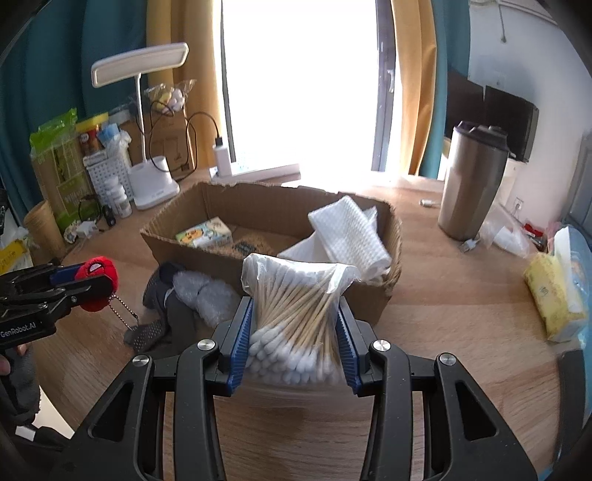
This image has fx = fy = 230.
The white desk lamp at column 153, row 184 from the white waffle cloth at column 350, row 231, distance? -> 421 millimeters
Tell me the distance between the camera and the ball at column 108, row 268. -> 148 millimeters
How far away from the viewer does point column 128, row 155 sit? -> 404 millimeters
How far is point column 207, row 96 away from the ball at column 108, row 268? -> 523 millimeters
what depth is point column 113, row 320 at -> 198 millimeters
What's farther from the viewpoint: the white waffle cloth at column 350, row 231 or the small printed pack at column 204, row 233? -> the small printed pack
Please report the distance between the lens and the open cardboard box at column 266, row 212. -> 293 millimeters
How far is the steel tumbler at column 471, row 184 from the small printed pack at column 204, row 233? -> 348 millimeters
